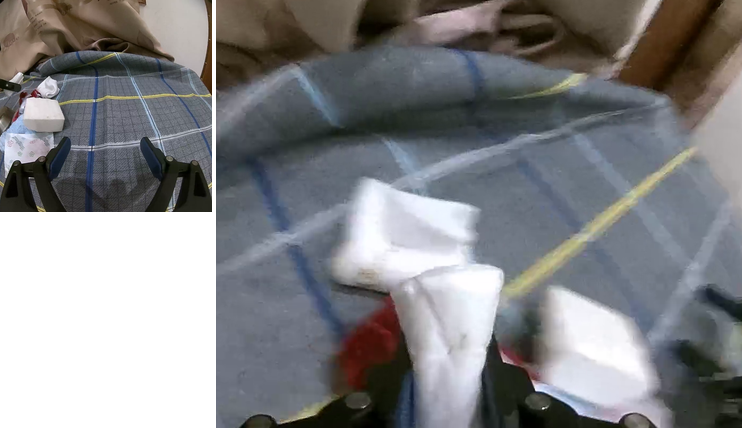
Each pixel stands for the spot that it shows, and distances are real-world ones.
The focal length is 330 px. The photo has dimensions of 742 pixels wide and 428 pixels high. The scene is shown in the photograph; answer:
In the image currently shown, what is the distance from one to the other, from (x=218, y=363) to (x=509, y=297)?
0.647 ft

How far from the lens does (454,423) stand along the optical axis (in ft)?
0.278

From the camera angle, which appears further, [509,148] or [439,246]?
[509,148]

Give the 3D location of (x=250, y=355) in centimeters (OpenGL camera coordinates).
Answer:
(-13.2, -7.9, -14.3)

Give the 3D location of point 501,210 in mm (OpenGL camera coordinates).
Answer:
(18, 3, -261)

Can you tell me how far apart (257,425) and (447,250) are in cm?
14.7

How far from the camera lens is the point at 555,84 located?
0.907ft

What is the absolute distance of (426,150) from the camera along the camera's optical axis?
0.260 metres

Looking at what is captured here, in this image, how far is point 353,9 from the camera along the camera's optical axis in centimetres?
16.3

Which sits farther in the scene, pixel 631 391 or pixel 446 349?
pixel 631 391

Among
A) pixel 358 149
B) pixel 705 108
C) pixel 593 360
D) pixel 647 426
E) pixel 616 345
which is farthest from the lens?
pixel 705 108

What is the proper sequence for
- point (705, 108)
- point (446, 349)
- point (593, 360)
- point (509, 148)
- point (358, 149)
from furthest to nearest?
point (705, 108), point (509, 148), point (358, 149), point (593, 360), point (446, 349)

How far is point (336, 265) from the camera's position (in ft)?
0.570

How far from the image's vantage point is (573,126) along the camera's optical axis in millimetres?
368

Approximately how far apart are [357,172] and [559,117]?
0.240m

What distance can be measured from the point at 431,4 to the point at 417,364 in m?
0.312

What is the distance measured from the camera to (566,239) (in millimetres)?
268

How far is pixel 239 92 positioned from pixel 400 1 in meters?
0.132

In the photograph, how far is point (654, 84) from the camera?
1.236 m

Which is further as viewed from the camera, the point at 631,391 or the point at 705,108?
the point at 705,108

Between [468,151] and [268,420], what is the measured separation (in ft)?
0.829

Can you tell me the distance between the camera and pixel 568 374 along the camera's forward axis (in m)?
0.154

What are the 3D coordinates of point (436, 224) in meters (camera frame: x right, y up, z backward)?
(-0.024, -0.006, -0.189)
